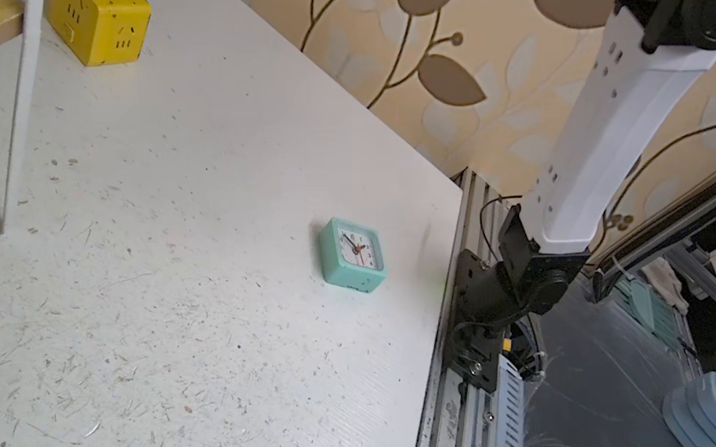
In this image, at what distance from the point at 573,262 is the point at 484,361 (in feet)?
0.45

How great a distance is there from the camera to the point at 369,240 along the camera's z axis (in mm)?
520

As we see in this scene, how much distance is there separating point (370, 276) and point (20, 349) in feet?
1.00

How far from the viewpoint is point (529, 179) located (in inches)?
33.07

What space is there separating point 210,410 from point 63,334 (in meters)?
0.11

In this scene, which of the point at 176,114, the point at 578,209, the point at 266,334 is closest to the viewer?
the point at 266,334

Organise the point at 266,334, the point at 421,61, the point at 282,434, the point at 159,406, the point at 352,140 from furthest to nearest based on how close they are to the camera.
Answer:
1. the point at 421,61
2. the point at 352,140
3. the point at 266,334
4. the point at 282,434
5. the point at 159,406

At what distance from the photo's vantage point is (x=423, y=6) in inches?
29.89

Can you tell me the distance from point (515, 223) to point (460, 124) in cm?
37.4

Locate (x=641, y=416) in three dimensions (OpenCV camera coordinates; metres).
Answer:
(0.395, 0.256, 0.687)

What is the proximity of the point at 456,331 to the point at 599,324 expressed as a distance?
0.36 m

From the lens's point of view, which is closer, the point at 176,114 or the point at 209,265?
the point at 209,265

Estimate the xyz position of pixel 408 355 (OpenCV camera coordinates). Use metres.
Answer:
(0.050, 0.126, 0.490)

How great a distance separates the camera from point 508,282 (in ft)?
1.69

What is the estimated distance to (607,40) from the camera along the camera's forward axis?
1.228 feet

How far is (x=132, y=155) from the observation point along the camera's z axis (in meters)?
0.44

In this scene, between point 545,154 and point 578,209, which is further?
point 545,154

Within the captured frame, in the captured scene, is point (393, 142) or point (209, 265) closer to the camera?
point (209, 265)

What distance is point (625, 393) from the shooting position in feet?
2.29

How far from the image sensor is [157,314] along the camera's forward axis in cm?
35.7

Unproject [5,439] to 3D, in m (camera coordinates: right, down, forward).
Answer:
(-0.201, 0.114, 0.254)

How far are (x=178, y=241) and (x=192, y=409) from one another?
0.14 metres

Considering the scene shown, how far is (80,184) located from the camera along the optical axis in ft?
1.28
